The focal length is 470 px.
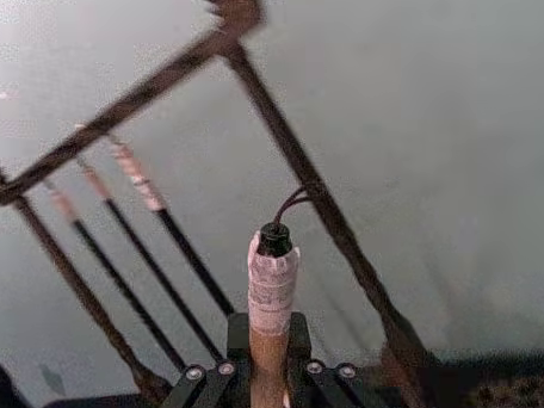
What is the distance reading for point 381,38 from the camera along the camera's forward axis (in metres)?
0.322

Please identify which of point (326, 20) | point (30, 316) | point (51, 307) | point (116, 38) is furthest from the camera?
point (30, 316)

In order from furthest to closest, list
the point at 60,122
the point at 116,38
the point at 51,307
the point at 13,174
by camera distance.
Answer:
the point at 51,307 > the point at 13,174 > the point at 60,122 > the point at 116,38

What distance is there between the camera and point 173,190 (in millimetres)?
477

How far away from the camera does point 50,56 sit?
1.480 feet

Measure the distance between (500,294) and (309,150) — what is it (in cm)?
19.2

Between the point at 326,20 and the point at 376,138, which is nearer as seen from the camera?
the point at 326,20

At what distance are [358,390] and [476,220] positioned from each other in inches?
10.65

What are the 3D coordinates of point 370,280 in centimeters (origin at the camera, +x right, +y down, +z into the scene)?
(5.8, 4.5, 28.5)

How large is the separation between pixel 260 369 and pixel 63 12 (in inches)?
15.77

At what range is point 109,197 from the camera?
1.075 ft

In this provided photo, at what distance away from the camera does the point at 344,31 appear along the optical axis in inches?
12.94

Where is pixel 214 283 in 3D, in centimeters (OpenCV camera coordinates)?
(-4.0, 5.4, 32.5)

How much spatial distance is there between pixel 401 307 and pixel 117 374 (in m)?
0.488

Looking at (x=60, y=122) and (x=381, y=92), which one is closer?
(x=381, y=92)

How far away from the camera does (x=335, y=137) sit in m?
0.375

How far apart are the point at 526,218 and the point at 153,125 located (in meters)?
0.324

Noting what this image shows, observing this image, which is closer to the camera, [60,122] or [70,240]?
[60,122]

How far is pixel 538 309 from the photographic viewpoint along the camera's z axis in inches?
15.17

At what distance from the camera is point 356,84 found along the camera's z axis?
345 millimetres

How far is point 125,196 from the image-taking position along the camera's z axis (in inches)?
20.12

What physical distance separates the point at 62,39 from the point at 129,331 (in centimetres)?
39.9

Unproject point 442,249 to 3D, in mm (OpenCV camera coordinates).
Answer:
(137, 37, 391)
